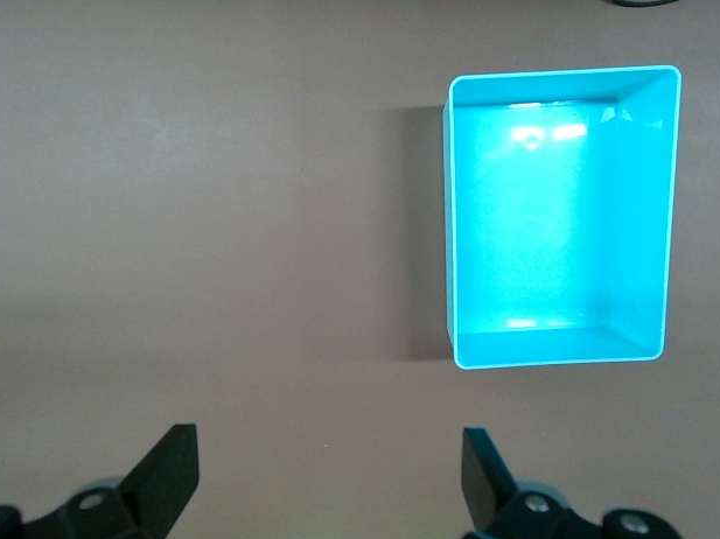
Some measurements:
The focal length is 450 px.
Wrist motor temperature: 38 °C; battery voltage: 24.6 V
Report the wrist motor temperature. The wrist motor temperature is 38 °C.
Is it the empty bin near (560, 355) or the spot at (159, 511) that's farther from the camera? Looks like the empty bin near (560, 355).
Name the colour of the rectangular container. The container is bright blue.
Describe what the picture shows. An empty bright blue rectangular bin sits on a plain greyish-brown surface, with two black gripper fingers at the bottom and part of a dark curved object at the top edge.
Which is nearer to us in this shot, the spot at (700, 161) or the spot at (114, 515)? The nearer one is the spot at (114, 515).
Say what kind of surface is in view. A plain, smooth greyish-brown surface
